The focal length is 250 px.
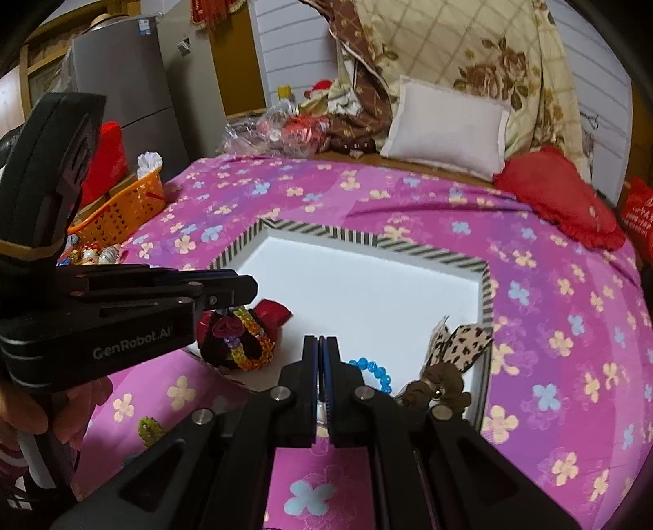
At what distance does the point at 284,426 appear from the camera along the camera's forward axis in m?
0.067

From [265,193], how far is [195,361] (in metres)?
0.401

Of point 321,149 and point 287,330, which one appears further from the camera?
point 321,149

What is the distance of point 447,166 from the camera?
0.621 m

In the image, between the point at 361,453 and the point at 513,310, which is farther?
the point at 513,310

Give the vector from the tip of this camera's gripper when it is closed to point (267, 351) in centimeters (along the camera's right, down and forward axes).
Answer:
(-4.1, 2.4, 7.2)

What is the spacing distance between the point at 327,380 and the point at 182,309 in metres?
0.063

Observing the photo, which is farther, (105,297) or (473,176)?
(473,176)

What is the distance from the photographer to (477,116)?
1.822ft

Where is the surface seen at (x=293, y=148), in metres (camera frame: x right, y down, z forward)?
(-0.074, -0.453, 0.779)

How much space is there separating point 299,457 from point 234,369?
10.8 cm

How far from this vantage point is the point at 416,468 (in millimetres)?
44

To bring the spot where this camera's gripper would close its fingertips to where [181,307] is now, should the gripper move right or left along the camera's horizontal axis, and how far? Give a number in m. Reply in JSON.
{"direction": "left", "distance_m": 0.053}

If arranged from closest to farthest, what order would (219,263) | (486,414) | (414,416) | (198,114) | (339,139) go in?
(414,416) → (486,414) → (219,263) → (339,139) → (198,114)

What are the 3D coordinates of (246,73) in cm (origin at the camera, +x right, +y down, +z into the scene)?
(-36.2, -108.3, 94.7)

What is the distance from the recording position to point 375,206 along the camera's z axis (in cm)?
39.9

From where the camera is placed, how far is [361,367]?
217 mm

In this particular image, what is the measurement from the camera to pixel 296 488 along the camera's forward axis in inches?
5.83

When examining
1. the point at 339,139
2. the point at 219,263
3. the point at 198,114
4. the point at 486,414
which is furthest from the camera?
the point at 198,114

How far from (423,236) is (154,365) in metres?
0.416

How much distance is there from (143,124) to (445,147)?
4.684 ft

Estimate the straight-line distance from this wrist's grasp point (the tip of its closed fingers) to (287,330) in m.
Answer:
0.139

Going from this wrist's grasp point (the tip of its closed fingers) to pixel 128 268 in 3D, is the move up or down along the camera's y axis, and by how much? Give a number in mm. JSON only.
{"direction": "up", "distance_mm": 43}

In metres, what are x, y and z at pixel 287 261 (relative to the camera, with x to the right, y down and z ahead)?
(-0.038, -0.025, 0.344)

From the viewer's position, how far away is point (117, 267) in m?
0.122

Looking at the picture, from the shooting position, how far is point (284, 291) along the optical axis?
30.5cm

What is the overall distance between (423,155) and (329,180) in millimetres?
360
